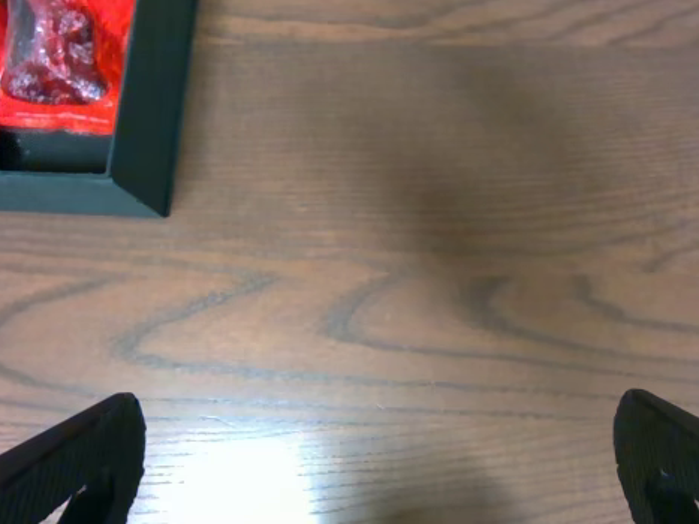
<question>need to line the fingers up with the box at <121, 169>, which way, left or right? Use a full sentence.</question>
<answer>Compared with the jaws, the box at <121, 169> is off to the left.</answer>
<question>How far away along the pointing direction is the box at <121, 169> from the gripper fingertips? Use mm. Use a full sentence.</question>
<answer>The forward distance from the fingertips along the tool axis to the box at <121, 169> is 191 mm.</answer>
